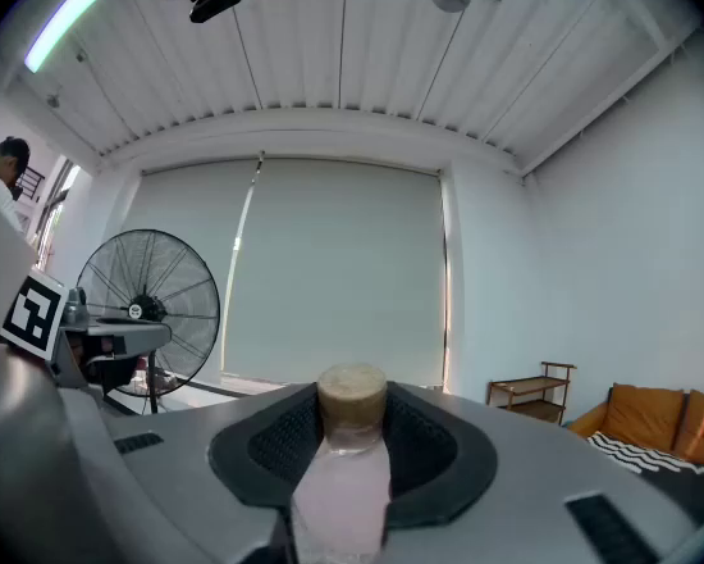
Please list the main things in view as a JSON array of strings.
["gripper jaws", "pale pink container with a tan top", "black fan", "window blinds", "black-and-white square marker", "wooden shelf or cart", "orange-brown cushions", "ceiling light", "person"]
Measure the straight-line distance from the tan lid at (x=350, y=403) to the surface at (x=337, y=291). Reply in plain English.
The distance separating the tan lid at (x=350, y=403) and the surface at (x=337, y=291) is roughly 1.37 m.
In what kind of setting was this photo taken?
The photo was taken indoors, in a room with white walls and a ribbed white ceiling.
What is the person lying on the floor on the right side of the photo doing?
No person is lying there; one is partly visible at the left edge.
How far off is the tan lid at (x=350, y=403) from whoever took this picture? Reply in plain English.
The distance between the lens and the tan lid at (x=350, y=403) is 0.09 m.
